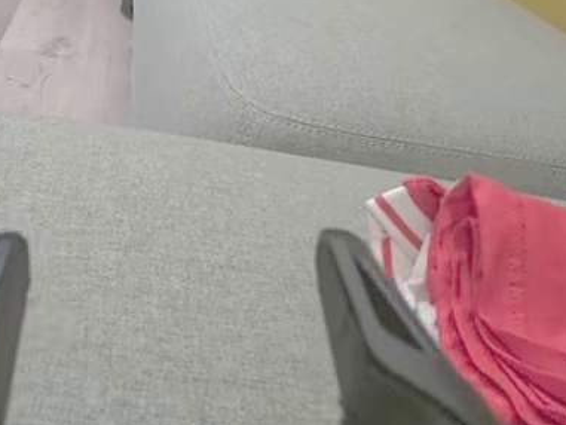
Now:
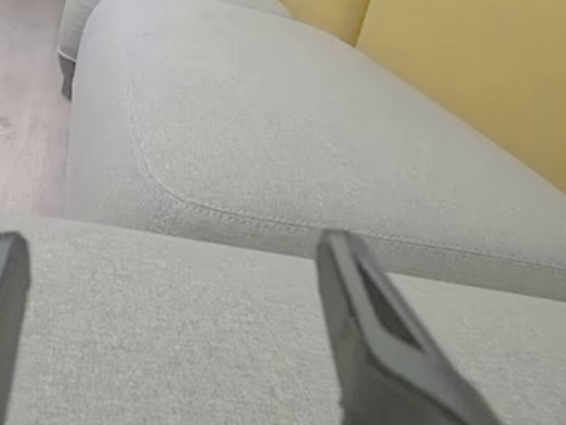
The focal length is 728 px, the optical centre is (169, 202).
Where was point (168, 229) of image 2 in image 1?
[252, 144]
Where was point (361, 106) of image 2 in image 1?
[453, 13]
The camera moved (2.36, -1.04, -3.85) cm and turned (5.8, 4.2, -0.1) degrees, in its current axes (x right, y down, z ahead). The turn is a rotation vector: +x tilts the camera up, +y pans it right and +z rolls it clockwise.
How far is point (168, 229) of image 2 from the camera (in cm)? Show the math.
Same point in image 1: (252, 144)
Lens distortion: small
Without the rotation = (252, 144) rotated by (-5.8, -4.2, 0.1) degrees = (198, 218)
Parallax in x = 198 - 168 = 30 px
Pixels from centre = 198 - 169 = 29 px
Depth = (focal length * move right - pixels from centre * move ahead) / parallax = (728 * 2.36 - 29 * (-3.85)) / 30 = (1718.08 - (-111.65)) / 30 = 1829.73 / 30 = 61.0 cm
